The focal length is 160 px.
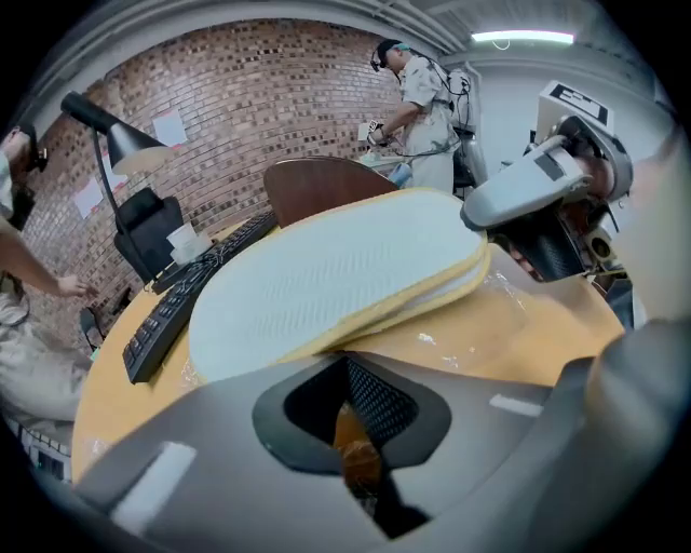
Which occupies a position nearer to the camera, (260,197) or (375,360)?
(375,360)

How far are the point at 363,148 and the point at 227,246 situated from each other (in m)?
1.889

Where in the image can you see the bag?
[507, 314]

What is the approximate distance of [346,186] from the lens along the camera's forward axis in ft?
0.535

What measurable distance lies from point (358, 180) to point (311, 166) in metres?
0.052

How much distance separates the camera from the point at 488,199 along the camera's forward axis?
0.264 ft

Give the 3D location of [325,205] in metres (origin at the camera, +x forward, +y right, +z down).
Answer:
(0.177, -0.021, -0.079)

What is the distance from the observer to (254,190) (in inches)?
46.74

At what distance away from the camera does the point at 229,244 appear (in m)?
0.265

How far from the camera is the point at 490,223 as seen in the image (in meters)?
0.082

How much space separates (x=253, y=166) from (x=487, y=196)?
155.3 cm

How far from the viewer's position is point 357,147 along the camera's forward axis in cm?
148.4

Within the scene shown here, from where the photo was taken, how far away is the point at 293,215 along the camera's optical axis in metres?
0.185

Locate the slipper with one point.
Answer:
(335, 282)

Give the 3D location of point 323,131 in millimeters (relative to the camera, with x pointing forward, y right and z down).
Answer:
(1225, -193, -1344)

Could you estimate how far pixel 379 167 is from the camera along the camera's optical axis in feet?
3.455

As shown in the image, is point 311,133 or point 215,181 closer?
point 215,181

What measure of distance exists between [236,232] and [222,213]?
1.191m
